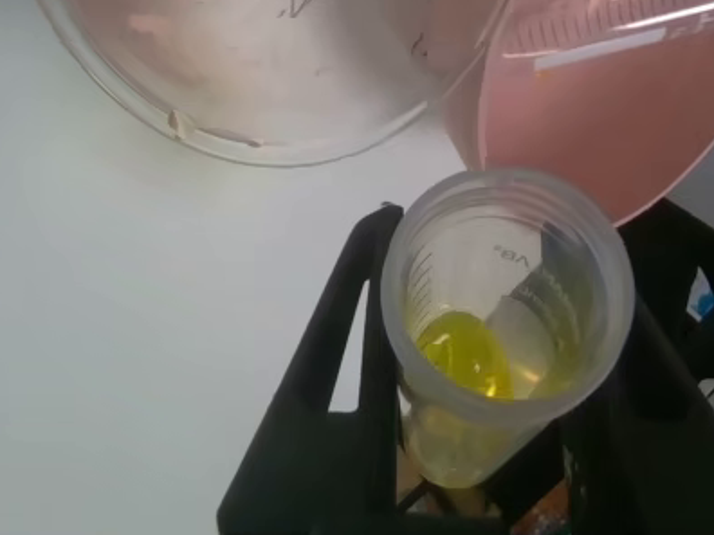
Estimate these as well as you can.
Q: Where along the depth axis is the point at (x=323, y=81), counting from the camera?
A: 21.8cm
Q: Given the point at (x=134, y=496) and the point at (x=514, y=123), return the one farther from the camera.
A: the point at (x=134, y=496)
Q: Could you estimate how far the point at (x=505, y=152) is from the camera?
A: 25.4cm
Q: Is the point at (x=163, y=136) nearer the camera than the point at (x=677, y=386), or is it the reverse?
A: the point at (x=677, y=386)
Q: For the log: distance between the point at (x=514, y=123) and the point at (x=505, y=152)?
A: 1.6cm
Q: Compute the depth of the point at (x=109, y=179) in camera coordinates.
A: 20.4cm
